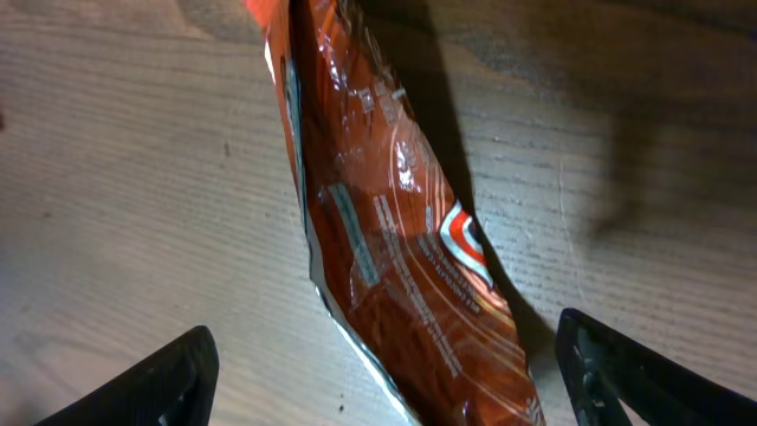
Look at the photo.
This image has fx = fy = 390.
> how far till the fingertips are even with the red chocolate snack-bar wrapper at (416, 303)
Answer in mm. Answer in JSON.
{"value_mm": 19}
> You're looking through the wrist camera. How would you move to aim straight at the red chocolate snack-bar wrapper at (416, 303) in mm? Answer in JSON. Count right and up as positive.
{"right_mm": 12, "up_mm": 0}
